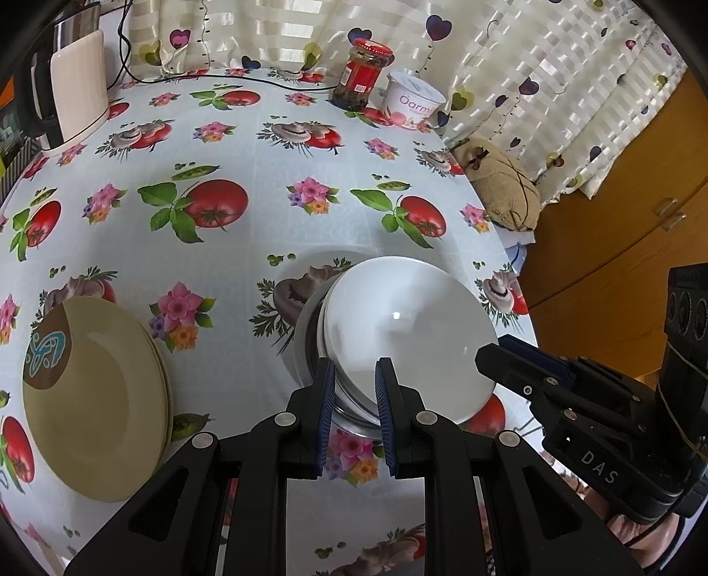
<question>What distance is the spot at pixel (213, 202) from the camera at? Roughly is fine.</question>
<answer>roughly 9 inches</answer>
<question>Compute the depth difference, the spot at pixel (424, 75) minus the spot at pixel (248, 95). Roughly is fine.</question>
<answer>roughly 4 inches</answer>
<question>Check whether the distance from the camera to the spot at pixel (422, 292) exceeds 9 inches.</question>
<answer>no</answer>
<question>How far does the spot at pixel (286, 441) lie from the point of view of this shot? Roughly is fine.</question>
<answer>roughly 3 inches</answer>
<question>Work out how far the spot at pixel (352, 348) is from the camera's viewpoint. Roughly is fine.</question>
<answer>roughly 6 inches</answer>
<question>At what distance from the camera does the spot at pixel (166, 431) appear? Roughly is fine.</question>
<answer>roughly 5 inches</answer>
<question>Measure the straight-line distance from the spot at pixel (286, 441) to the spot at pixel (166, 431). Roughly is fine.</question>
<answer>roughly 5 inches</answer>
